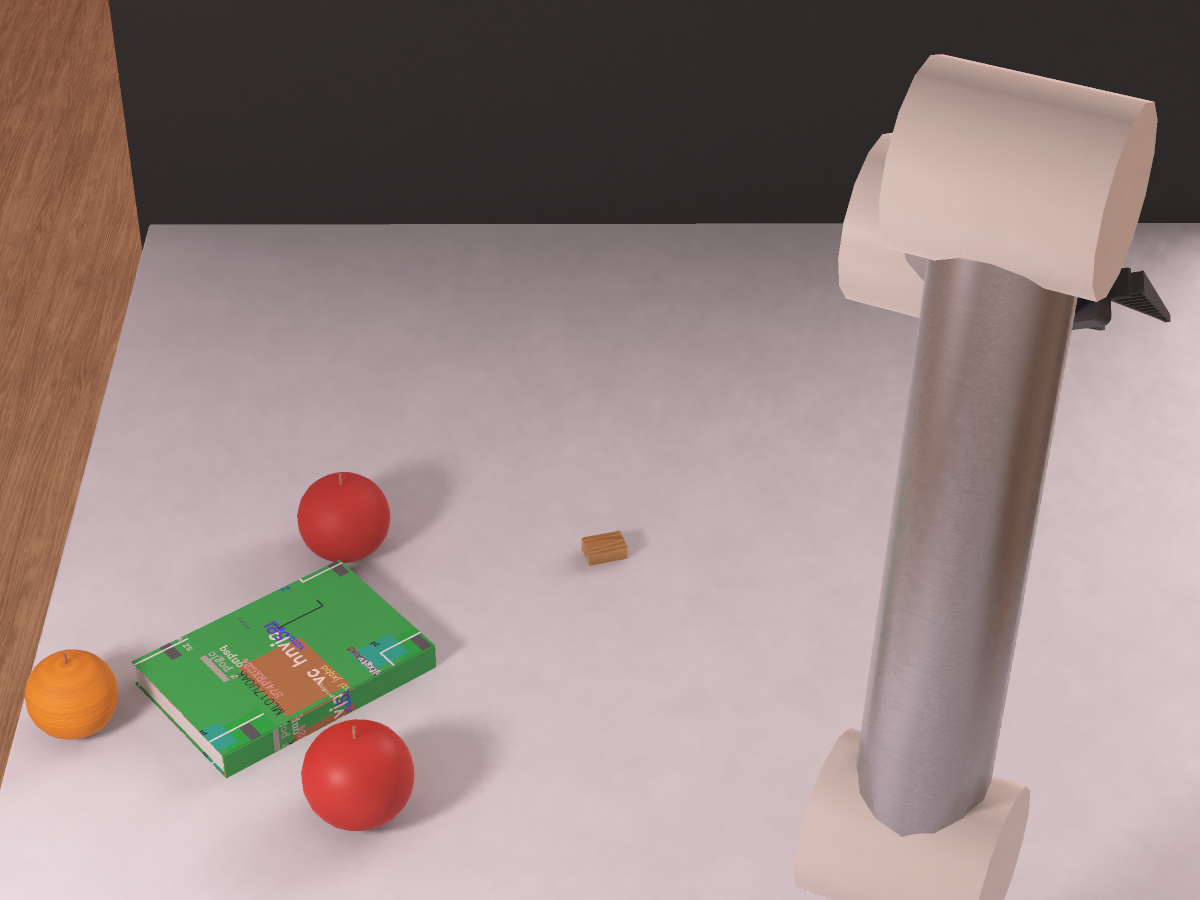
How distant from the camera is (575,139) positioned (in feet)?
7.84

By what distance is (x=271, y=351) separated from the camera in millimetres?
2273

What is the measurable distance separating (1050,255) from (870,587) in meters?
0.78

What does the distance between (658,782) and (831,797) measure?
33.7 centimetres

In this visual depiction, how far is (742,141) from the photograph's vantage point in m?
2.39

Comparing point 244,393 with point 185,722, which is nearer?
point 185,722

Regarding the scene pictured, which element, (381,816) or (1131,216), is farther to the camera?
(381,816)

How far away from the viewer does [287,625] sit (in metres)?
1.93

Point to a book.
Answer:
[283, 667]

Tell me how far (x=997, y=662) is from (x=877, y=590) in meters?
0.57

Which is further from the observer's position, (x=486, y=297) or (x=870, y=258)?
(x=486, y=297)

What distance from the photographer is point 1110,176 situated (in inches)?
48.57

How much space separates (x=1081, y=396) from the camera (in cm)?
221.8

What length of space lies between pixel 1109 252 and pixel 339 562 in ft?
2.90

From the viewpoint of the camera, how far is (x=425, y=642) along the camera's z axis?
191.8cm

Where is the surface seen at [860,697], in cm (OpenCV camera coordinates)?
(20.4, 19.4, 190.3)

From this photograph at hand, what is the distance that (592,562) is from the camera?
2.03 meters

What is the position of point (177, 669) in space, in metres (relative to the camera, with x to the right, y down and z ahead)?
(-0.330, 0.171, 1.893)
